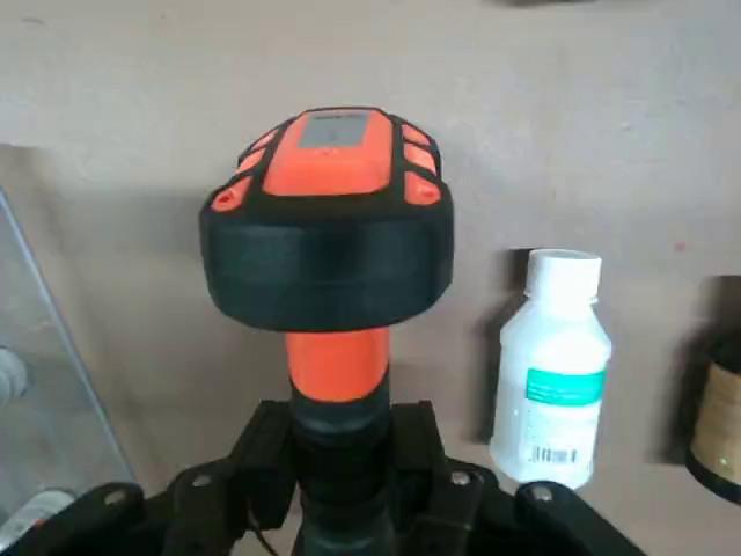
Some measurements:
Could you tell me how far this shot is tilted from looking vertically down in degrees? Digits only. 13
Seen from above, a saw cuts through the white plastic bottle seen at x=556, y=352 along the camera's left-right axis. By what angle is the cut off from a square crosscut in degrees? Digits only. 2
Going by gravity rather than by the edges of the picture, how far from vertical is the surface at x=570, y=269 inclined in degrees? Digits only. 86
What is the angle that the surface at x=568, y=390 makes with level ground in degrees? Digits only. 5
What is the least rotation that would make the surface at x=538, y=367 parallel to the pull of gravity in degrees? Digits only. 62
